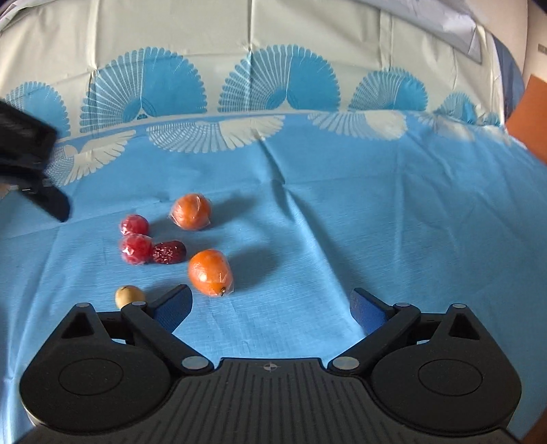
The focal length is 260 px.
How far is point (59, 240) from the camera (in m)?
0.240
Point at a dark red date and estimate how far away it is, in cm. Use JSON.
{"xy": [168, 253], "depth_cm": 21.9}
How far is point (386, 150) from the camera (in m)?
0.404
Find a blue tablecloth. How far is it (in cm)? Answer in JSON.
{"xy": [376, 222], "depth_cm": 27.1}
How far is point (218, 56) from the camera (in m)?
0.416
